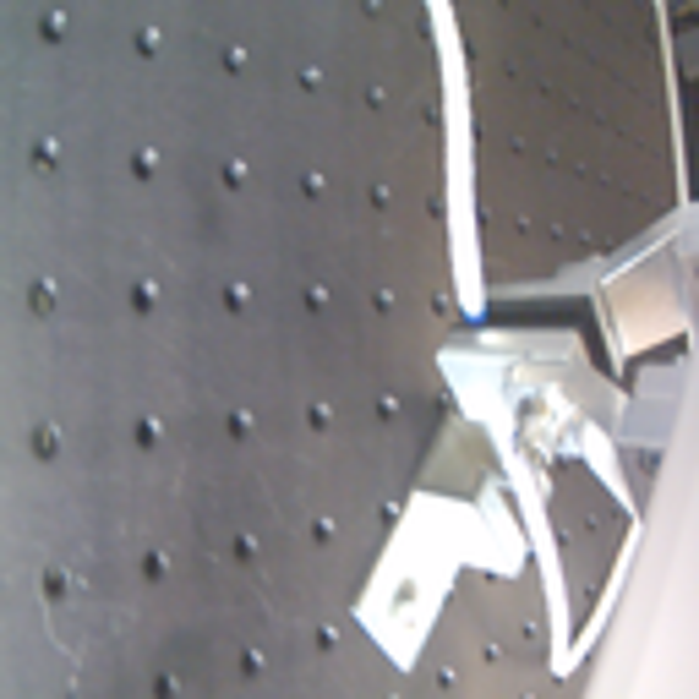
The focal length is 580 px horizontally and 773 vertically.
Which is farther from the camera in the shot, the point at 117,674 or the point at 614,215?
the point at 614,215

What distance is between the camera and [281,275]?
16.3 centimetres

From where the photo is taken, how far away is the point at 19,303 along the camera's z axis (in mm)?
121

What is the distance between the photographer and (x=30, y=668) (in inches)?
4.66

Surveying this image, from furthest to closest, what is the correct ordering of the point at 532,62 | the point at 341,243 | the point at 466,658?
the point at 532,62 > the point at 466,658 > the point at 341,243

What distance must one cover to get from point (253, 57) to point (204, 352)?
0.066m

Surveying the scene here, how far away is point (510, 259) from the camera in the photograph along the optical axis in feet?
0.737

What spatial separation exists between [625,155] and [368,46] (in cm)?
18.4

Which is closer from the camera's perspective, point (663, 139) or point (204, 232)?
point (204, 232)

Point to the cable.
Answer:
[461, 193]

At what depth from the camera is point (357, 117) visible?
18.1cm

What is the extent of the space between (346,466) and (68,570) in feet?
0.274

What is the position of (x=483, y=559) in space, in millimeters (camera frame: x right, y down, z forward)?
(45, 51, 183)

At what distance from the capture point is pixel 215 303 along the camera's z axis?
0.495 feet

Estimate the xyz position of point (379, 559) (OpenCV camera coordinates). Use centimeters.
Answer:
(1.1, 4.9, 18.0)

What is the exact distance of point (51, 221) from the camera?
126mm

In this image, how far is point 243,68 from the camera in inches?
6.18

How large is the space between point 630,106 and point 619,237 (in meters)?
0.068
